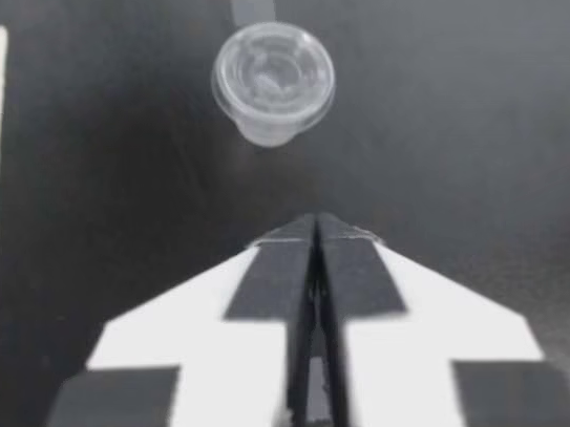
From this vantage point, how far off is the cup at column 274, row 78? 25.1 cm
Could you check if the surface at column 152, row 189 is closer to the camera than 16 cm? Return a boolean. false
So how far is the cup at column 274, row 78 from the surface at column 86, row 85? 7.5 cm
